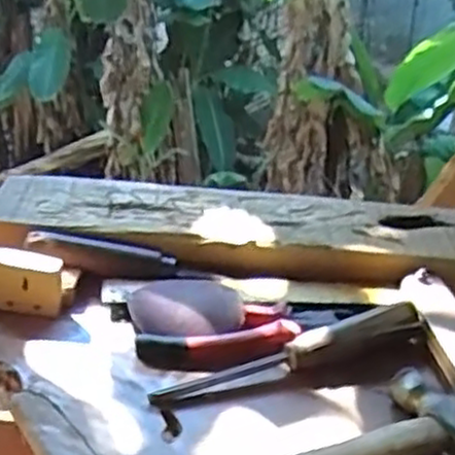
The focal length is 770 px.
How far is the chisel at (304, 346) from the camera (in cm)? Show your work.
Edges: (151, 404), (417, 313)
Real span ≈ 21.7 cm
Span in the image = √((417 - 151)² + (404 - 313)²) = 281 px
Depth = focal length × real span / span in the image = 770 × 21.7 / 281 = 59.5 cm
